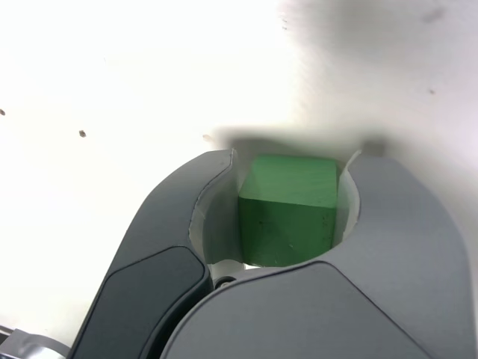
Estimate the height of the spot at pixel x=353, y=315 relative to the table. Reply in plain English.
Its height is 9.8 centimeters.
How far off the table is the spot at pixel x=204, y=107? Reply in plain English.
Its height is 0.0 centimeters.
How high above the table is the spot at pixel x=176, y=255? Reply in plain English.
Its height is 8.8 centimeters.
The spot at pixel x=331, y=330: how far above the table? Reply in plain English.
It's 10.2 centimeters up.
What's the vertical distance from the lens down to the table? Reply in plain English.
The camera is at 13.4 centimeters.
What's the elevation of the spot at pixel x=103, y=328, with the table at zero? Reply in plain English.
Its height is 10.8 centimeters.
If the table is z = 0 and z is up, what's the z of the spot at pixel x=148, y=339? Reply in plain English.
Its height is 10.8 centimeters.
